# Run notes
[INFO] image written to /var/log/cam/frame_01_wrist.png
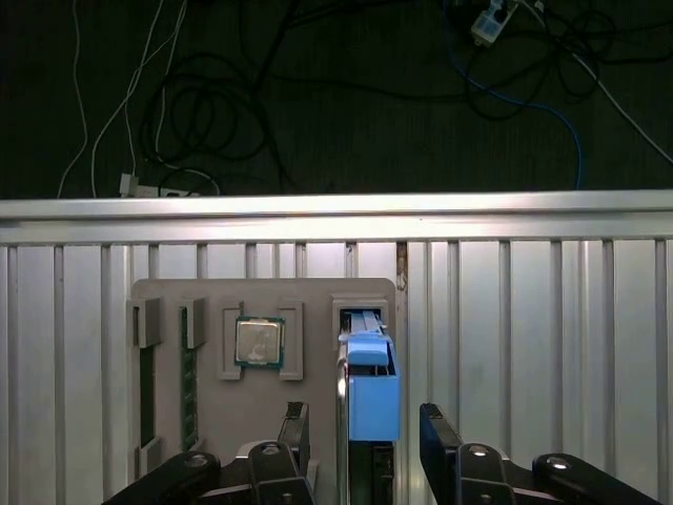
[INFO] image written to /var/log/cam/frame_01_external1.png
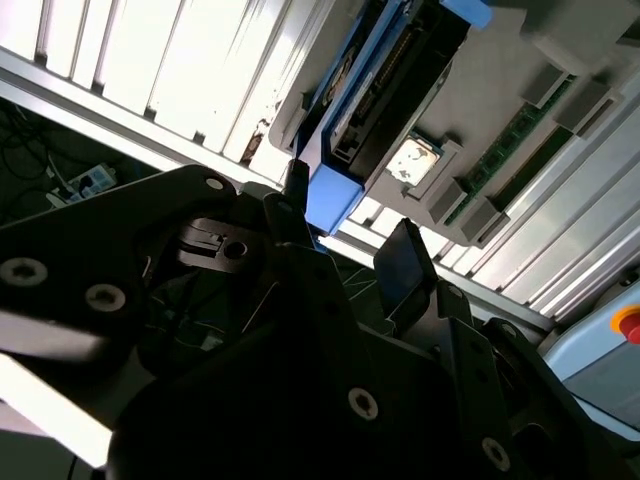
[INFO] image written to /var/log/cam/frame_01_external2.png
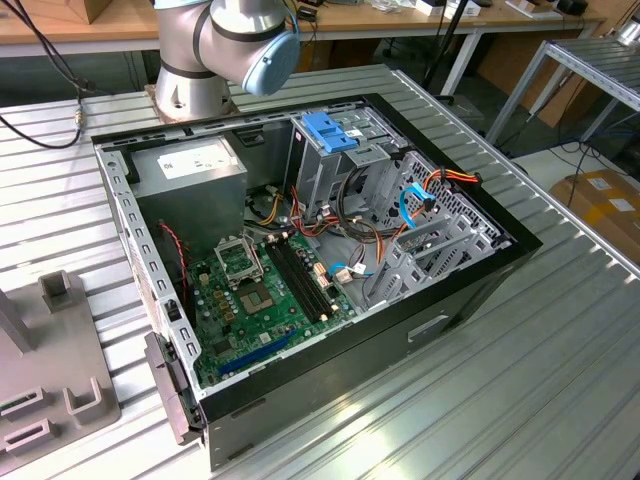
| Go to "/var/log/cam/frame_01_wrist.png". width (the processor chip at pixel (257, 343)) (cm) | 3.6 |
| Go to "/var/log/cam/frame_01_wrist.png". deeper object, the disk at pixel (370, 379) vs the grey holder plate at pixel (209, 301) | grey holder plate |
